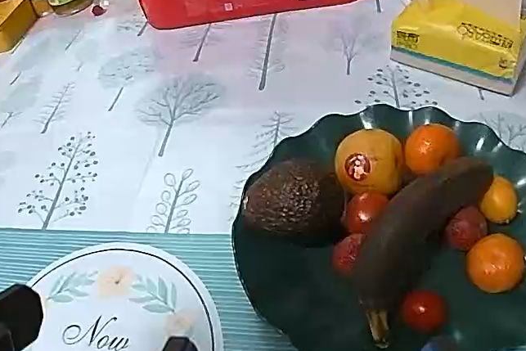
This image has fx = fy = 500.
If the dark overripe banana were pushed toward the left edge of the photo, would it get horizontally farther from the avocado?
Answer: no
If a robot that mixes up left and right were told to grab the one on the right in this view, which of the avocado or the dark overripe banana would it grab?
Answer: the avocado
